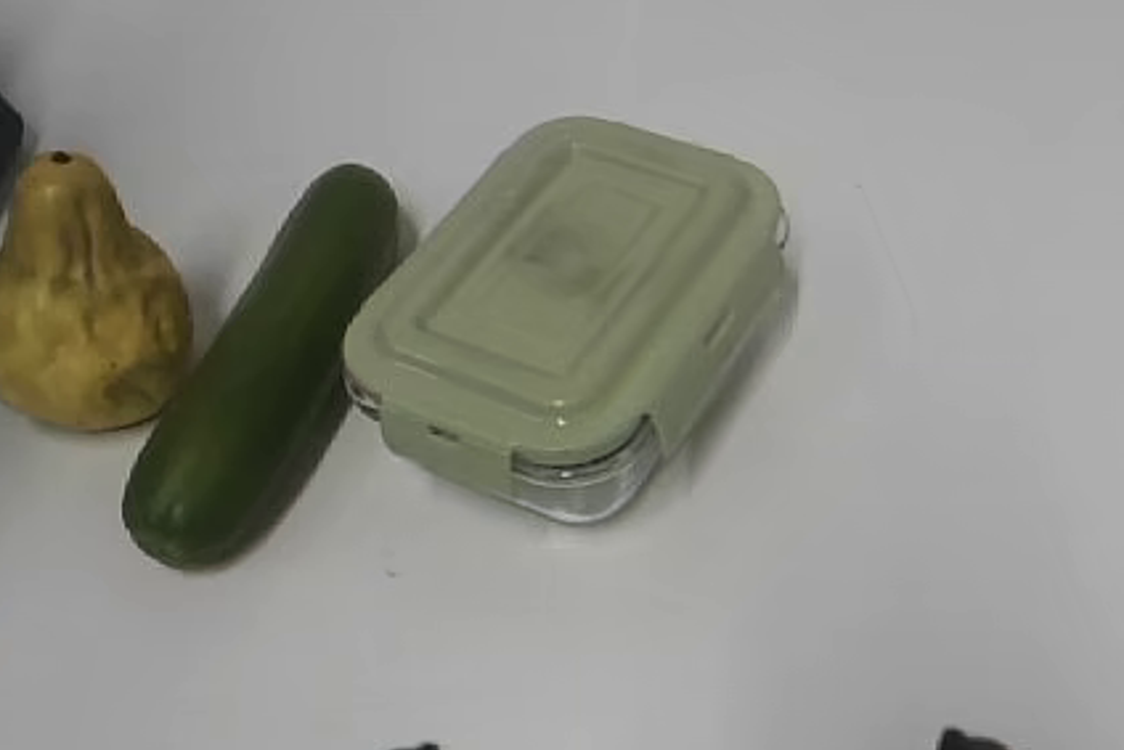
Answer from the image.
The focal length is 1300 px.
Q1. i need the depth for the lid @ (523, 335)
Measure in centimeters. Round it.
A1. approximately 39 centimeters

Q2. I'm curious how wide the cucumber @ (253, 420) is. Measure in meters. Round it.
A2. approximately 0.05 meters

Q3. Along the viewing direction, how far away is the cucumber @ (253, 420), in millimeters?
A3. approximately 411 millimeters

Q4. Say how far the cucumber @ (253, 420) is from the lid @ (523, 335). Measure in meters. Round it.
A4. approximately 0.09 meters

